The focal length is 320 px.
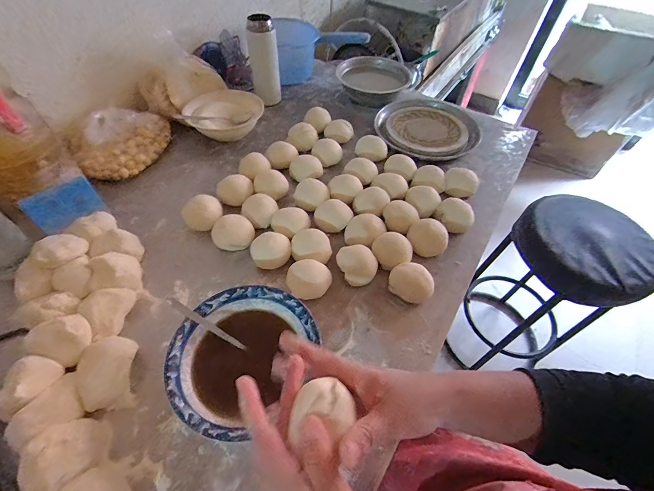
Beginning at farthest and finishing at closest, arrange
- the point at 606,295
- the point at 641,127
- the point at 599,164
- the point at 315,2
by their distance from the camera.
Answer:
the point at 599,164
the point at 641,127
the point at 315,2
the point at 606,295

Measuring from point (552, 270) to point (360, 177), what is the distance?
1.762ft

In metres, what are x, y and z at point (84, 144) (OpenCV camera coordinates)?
(-0.486, -0.202, 0.634)

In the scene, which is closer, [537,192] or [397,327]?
[397,327]

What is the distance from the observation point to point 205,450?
35.2 centimetres

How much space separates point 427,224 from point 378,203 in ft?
0.295

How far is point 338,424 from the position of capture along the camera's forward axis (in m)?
0.239

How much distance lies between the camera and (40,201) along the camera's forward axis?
50.5cm

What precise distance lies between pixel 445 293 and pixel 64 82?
779 millimetres

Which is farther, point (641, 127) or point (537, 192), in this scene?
point (537, 192)

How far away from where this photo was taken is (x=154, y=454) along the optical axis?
352mm

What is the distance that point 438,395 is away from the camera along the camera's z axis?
272mm

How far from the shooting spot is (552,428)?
315 mm

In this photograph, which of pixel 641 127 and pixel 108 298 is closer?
pixel 108 298

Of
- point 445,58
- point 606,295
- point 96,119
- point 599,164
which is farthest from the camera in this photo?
point 599,164

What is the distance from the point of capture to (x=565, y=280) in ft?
2.470

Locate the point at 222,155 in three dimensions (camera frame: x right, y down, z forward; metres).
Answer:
(-0.218, -0.189, 0.662)

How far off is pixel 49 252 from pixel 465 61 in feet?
5.340

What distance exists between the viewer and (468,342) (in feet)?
3.778

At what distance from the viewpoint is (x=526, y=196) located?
7.436 feet

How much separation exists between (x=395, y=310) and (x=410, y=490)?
280 mm

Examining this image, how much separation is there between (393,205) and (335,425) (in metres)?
0.388

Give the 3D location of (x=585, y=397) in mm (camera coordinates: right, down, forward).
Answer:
(255, 150, 313)
